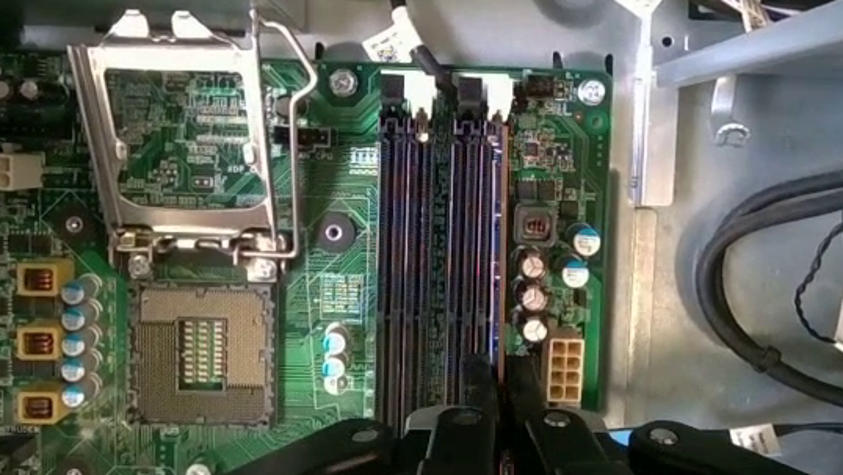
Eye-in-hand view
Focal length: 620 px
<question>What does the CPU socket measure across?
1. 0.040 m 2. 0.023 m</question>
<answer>1</answer>
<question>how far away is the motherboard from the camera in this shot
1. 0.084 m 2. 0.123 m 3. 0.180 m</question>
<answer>3</answer>
